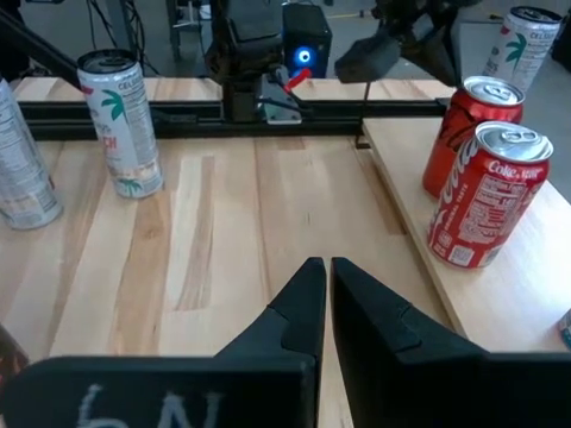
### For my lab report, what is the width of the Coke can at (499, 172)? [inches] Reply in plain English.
The width of the Coke can at (499, 172) is 2.4 inches.

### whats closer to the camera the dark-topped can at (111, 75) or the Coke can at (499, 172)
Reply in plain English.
For the dark-topped can at (111, 75) versus the Coke can at (499, 172), closer to the camera is the Coke can.

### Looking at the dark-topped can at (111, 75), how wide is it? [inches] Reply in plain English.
The dark-topped can at (111, 75) is approximately 2.1 inches in width.

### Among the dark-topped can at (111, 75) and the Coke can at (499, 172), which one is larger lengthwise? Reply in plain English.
Between the dark-topped can at (111, 75) and the Coke can at (499, 172), the physically larger object is the dark-topped can.

